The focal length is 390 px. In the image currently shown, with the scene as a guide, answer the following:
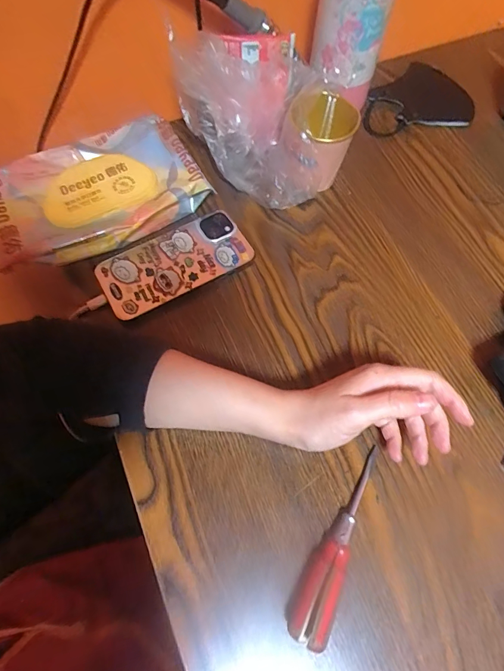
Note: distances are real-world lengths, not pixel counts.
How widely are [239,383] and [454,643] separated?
233 millimetres

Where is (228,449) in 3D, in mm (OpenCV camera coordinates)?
(-20, 94, 321)

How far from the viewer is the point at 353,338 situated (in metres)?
0.367

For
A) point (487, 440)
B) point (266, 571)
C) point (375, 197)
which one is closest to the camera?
point (266, 571)

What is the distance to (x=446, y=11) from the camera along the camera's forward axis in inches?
20.51

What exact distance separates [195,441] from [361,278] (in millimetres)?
225

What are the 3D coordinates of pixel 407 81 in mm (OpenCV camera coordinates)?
(203, -333, 503)

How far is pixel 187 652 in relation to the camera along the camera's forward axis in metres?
0.264

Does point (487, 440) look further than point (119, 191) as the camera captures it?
No

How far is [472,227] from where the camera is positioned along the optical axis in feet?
1.368

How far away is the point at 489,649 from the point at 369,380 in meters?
0.203

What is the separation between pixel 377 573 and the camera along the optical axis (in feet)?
0.937

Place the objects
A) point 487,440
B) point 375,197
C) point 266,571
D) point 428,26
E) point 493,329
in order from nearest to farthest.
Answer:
point 266,571
point 487,440
point 493,329
point 375,197
point 428,26

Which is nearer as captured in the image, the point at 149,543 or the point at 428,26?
the point at 149,543

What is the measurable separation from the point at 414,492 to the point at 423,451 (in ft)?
0.154

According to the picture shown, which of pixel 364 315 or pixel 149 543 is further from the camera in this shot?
pixel 364 315

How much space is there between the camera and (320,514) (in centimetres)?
30.2

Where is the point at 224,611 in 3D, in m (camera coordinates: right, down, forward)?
(-0.019, 0.196, 0.276)

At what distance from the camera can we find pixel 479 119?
0.479 meters

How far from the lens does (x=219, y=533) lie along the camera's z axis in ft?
0.968

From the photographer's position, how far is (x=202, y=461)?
0.316 m

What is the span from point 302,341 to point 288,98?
0.259 m

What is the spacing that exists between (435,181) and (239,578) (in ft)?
1.452
